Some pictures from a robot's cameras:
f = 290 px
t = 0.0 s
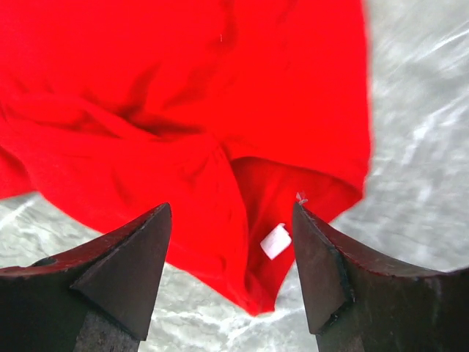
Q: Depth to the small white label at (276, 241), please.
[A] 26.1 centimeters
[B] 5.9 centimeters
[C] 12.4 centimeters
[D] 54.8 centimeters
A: A
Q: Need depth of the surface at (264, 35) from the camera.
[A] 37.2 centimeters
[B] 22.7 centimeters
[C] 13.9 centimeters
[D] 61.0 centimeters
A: B
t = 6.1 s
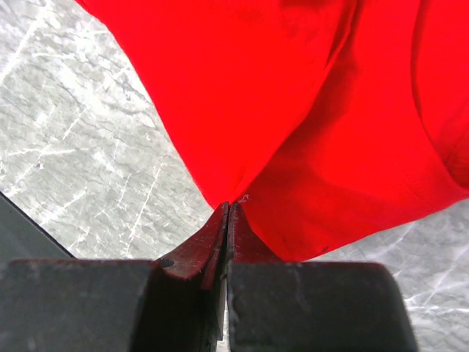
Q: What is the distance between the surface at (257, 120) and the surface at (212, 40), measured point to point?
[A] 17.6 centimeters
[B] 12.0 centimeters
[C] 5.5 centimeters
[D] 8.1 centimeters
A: C
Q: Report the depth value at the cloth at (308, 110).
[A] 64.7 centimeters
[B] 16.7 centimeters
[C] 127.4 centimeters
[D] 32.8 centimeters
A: B
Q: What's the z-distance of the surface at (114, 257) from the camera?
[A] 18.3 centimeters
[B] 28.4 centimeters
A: B
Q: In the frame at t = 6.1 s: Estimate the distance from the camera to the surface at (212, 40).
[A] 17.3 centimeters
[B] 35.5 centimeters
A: A
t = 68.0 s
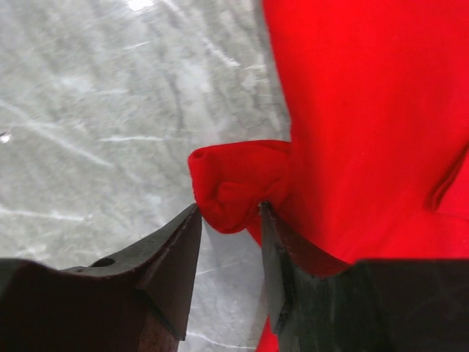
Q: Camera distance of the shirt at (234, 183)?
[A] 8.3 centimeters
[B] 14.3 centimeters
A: B
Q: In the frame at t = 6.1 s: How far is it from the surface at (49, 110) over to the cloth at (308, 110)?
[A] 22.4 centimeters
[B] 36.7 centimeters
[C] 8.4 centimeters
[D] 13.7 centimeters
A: A
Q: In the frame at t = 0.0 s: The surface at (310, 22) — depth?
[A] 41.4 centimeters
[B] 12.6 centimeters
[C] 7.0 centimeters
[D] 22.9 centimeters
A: D
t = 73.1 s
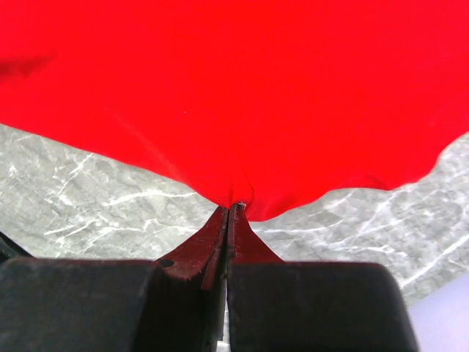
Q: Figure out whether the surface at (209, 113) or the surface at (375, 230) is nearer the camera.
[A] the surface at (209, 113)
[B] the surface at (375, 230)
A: A
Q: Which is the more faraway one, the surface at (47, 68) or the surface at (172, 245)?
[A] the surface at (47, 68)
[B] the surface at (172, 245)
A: B
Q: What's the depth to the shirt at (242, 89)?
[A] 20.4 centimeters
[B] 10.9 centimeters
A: A
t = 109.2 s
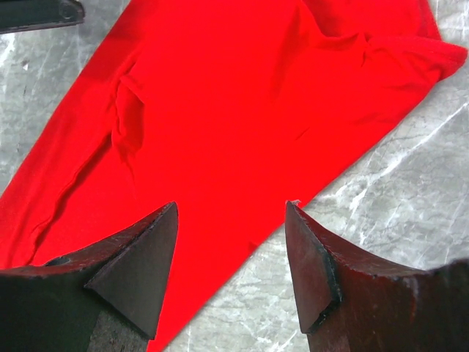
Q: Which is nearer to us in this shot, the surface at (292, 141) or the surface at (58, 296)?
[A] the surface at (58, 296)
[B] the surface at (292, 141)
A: A
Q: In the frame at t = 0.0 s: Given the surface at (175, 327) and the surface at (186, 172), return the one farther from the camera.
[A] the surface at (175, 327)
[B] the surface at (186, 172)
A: A
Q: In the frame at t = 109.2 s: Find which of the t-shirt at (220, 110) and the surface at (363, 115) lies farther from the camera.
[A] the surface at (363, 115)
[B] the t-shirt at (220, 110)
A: B
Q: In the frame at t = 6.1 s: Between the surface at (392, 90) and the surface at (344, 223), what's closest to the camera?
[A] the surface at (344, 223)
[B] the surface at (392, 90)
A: B
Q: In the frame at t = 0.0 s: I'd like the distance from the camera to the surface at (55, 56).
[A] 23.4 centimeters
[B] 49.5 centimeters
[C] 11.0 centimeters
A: A
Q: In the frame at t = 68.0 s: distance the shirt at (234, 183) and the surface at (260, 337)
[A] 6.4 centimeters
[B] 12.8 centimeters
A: B
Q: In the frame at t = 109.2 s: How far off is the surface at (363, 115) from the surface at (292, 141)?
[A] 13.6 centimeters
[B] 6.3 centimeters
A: B
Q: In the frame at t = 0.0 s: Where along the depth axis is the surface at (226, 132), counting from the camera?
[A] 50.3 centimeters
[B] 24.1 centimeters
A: B
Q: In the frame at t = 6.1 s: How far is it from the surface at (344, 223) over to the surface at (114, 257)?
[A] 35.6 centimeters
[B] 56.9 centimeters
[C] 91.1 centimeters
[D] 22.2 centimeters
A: D
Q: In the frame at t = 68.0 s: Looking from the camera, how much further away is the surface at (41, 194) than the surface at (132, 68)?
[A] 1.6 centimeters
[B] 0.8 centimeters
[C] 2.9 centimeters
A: C
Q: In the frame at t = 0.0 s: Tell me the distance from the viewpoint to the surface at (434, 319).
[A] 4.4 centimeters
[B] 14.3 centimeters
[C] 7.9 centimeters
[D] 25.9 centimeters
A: A
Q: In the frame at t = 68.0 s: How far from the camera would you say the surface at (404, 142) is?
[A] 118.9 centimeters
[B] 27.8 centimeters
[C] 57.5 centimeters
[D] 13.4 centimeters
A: D
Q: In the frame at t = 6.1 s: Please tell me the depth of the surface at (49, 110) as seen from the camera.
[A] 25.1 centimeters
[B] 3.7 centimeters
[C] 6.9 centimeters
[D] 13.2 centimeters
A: A
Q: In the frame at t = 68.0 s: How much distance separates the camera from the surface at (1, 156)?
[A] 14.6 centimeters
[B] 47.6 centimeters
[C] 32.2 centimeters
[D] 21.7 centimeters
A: A
